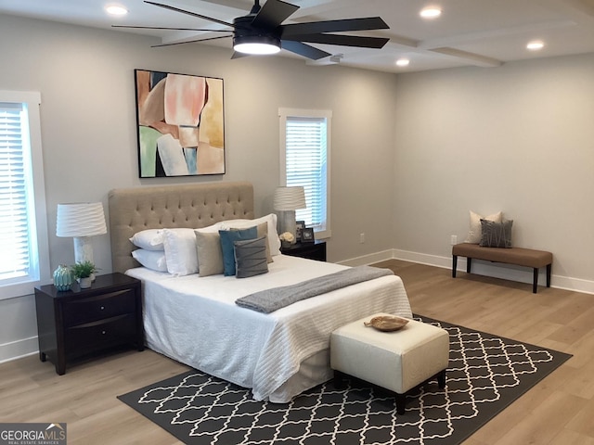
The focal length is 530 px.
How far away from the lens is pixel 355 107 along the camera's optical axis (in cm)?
679

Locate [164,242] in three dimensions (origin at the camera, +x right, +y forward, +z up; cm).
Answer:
(-109, 437, -16)

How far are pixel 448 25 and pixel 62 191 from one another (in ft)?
11.1

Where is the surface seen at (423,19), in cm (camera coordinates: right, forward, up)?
(98, 410, 158)

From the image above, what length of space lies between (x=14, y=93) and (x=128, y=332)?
200cm

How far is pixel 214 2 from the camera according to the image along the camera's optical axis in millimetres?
3320

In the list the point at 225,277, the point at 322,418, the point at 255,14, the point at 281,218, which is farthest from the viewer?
the point at 281,218

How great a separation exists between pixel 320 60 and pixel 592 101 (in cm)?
293

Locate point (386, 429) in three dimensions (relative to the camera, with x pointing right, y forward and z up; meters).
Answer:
(0.52, 3.06, -1.20)

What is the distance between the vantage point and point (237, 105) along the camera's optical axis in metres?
5.41

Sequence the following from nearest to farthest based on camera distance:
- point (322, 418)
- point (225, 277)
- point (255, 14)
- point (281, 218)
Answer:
point (255, 14), point (322, 418), point (225, 277), point (281, 218)

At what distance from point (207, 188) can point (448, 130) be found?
344 centimetres

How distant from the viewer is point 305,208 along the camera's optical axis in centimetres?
586

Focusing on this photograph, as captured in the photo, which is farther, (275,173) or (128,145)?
(275,173)

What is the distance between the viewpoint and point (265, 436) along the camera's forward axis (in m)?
3.00

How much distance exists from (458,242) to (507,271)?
73 centimetres

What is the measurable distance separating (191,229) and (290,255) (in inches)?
45.9

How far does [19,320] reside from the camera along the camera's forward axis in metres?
4.13

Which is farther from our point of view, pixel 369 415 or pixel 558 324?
pixel 558 324

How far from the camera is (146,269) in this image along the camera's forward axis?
178 inches

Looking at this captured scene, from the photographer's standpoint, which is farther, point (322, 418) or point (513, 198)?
point (513, 198)

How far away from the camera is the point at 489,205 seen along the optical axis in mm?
6551

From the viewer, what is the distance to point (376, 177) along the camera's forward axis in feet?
23.7
